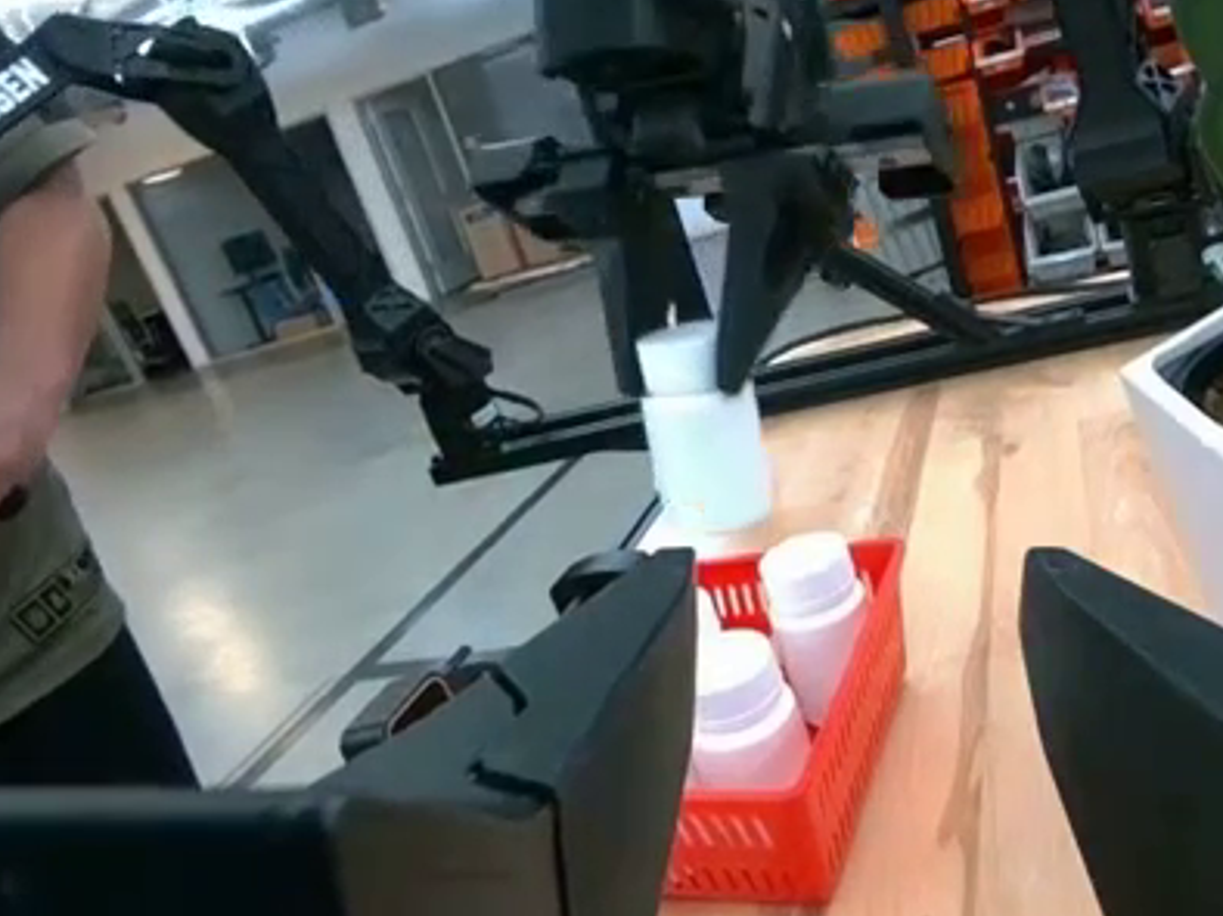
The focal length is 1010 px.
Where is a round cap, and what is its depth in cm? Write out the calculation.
Location: (805, 566)
Edges: (768, 587), (853, 558)
Apparent size = sqrt((853 - 768)^2 + (587 - 558)^2) = 90 px
Physical size: about 3.3 cm
Depth = focal length * physical size / apparent size = 1010 * 3.3 / 90 = 37.0 cm
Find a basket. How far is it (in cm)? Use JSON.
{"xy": [765, 843], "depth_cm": 31.4}
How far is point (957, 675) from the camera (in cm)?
41.5
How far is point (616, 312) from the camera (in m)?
0.364
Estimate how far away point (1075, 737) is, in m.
0.090
